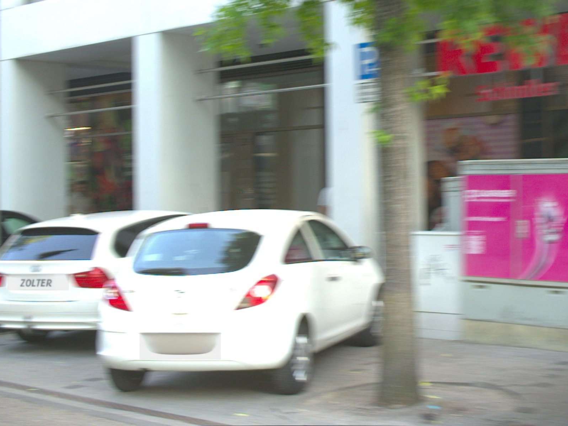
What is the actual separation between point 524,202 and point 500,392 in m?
2.57

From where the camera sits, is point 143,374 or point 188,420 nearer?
point 188,420

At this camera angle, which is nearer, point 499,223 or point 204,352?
point 204,352

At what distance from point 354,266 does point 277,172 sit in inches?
494

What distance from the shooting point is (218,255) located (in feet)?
33.7

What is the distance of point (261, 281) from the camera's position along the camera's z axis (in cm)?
957

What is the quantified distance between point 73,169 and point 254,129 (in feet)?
13.1

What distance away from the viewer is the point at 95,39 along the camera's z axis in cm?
1850

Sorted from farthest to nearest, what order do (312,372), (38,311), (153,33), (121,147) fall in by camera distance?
(121,147) → (153,33) → (38,311) → (312,372)

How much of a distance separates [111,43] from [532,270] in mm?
8796

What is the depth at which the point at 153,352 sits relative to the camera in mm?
9713

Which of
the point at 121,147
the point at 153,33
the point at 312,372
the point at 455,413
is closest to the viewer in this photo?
the point at 455,413

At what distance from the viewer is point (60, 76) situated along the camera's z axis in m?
20.6

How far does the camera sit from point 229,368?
9.52 m

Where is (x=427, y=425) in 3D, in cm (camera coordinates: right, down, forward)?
(104, 154, 887)

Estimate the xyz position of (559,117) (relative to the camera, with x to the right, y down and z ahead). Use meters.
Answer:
(3.75, -1.29, 16.53)

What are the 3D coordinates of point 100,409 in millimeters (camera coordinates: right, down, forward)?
(-1446, 1543, 9639)

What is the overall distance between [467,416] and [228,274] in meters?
2.16

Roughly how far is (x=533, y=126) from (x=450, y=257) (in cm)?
511

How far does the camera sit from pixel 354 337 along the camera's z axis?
36.9ft

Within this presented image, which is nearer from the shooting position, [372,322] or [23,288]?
[372,322]

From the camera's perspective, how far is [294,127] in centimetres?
2403

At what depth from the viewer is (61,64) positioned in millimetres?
20629
